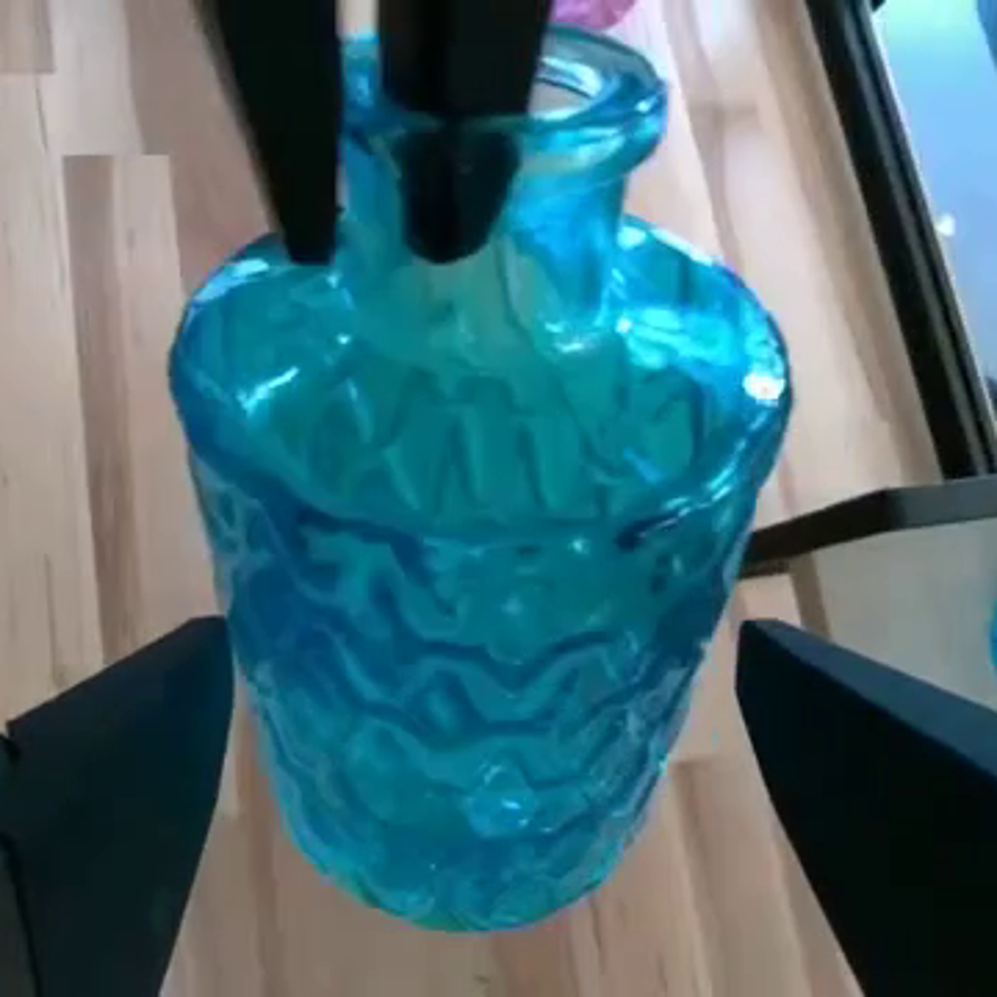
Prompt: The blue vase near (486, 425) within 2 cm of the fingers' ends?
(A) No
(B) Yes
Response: A

